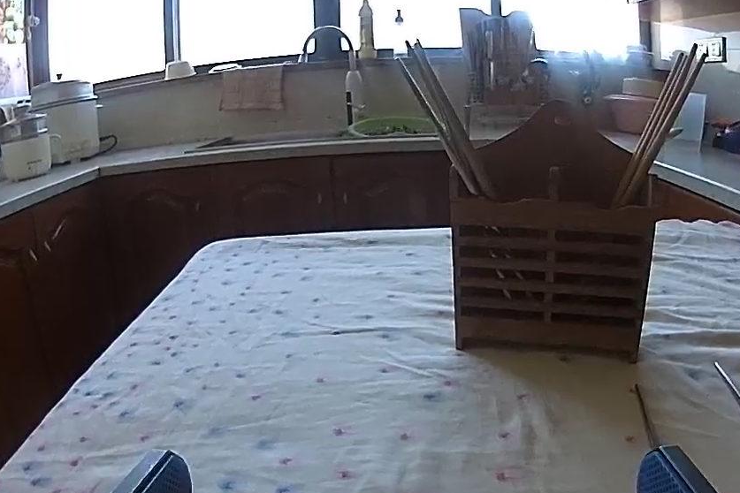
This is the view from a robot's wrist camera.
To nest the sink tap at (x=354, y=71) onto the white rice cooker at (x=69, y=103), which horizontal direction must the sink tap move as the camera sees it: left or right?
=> left
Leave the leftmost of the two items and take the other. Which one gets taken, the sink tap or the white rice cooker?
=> the sink tap
